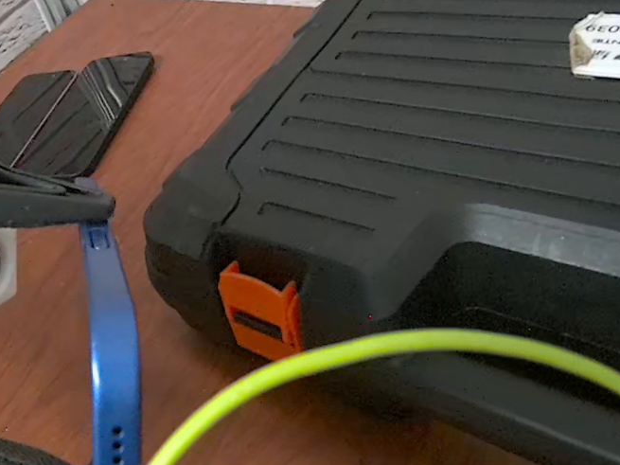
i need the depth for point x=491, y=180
~248 mm
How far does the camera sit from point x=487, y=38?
~312 mm
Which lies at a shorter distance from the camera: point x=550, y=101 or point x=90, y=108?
point x=550, y=101
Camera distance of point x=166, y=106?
~485 mm
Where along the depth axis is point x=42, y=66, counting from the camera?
~592 mm
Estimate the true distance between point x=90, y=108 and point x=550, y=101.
~349 mm
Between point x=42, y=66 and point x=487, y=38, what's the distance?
~447 mm
